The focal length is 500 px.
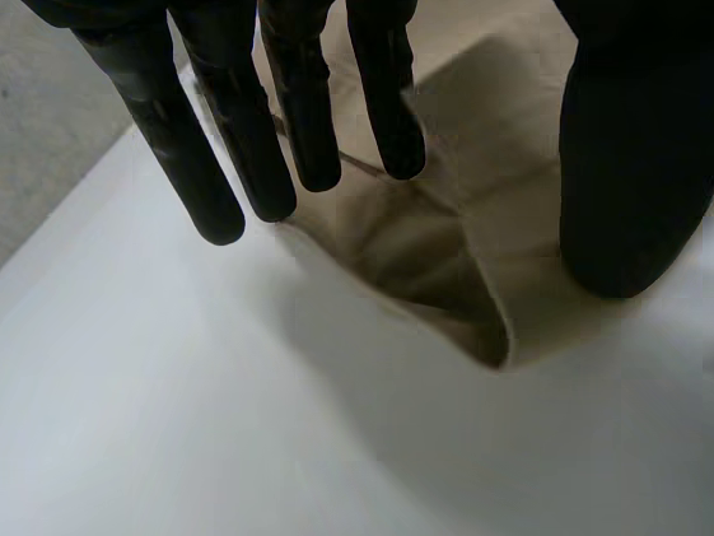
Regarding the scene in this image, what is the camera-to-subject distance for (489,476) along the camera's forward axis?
0.357 ft

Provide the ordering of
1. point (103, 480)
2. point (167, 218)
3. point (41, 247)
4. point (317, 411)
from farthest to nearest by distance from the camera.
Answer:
point (41, 247) → point (167, 218) → point (103, 480) → point (317, 411)

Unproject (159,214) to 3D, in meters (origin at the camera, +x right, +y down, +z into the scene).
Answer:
(-0.130, -0.035, 0.335)

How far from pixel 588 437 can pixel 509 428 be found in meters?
0.02

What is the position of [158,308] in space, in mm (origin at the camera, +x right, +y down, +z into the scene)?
(-99, 21, 253)

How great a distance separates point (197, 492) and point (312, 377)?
0.05 m

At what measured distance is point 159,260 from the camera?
289mm

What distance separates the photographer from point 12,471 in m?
0.25

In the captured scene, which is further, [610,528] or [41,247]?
[41,247]

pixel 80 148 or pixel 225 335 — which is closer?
pixel 225 335

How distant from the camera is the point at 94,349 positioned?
0.886ft

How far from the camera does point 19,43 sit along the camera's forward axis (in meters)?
0.50

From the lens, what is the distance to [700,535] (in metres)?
0.08

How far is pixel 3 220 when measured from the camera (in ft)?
1.76

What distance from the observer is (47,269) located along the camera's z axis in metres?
0.42

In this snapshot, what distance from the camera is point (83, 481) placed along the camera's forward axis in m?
0.20

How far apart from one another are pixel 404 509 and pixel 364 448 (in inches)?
0.82

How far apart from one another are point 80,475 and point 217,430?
7.9cm

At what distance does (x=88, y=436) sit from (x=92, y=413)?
0.01 m

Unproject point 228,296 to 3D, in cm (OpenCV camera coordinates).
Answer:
(-5.6, 1.2, 22.0)

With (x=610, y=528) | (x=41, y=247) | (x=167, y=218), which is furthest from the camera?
(x=41, y=247)

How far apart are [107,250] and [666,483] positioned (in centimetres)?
35.9

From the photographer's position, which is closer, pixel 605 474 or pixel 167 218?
pixel 605 474
